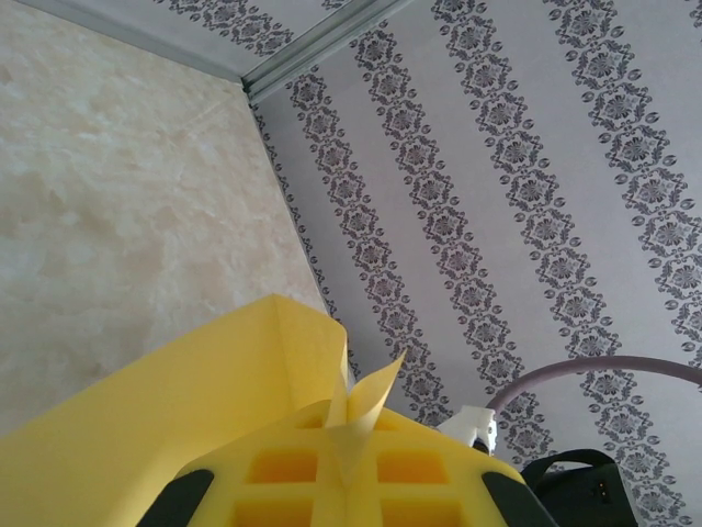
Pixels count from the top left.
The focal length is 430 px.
Operator: quick check: the spot at (657, 51) or the spot at (267, 21) closer to cam? Answer in a sentence.
Robot: The closer one is the spot at (657, 51).
Operator: quick check: the spot at (126, 26) or the spot at (618, 444) closer to cam? Answer in a sentence.
Robot: The closer one is the spot at (126, 26).
Operator: What's the distance to the spot at (625, 339) from the camera position, in millimetres? Answer in a sentence.
Robot: It's 589 mm away.
Operator: What's the straight distance from the spot at (657, 51) over to the spot at (267, 21), in millimetres? Answer in a sentence.
Robot: That's roughly 525 mm.
Operator: Is the spot at (547, 144) nearer than 400 mm to the camera or not? (yes/no)
Robot: no
Operator: Quick one: depth of the spot at (242, 190), in millimetres? Tell me briefly.
Robot: 603 mm or so.
